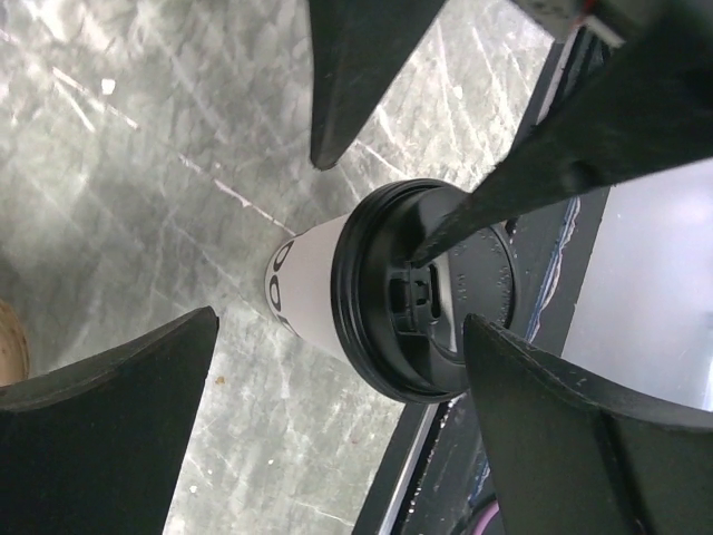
Question: how much left or right till im lined up with the cup at [310, 292]
Report lengths in centimeters.
Answer: Left by 1.3 centimeters.

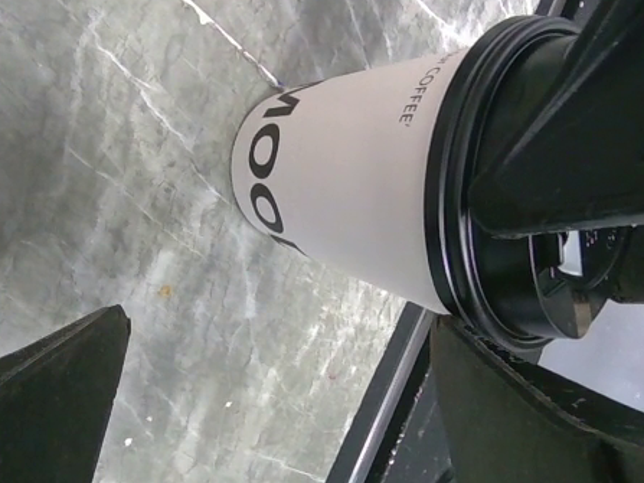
Question: how much left or right till im lined up with the lidded cup at [345, 199]
Report lengths in centimeters.
Answer: Right by 1.8 centimeters.

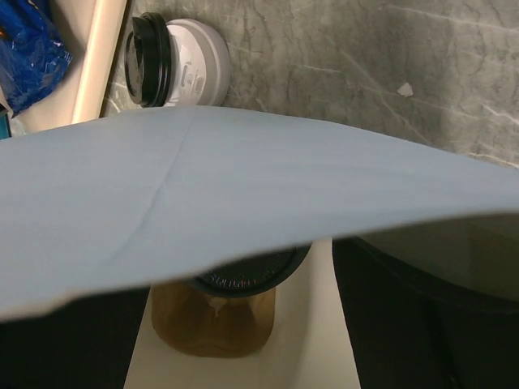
Question: how much left or right till im lined up with the round black plastic lid at [149, 61]
Report lengths in centimeters.
Answer: Left by 9.1 centimeters.

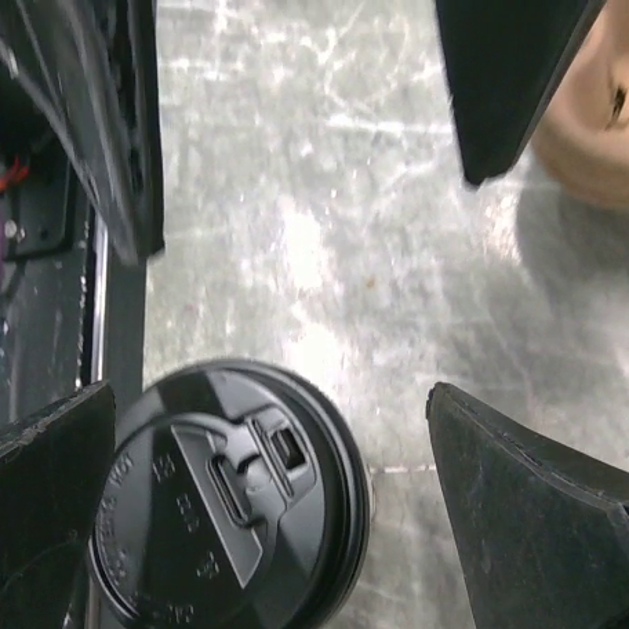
Question: how much left or right till im lined up with the round black plastic lid at [233, 517]
Report lengths in centimeters.
Answer: Left by 1.0 centimeters.

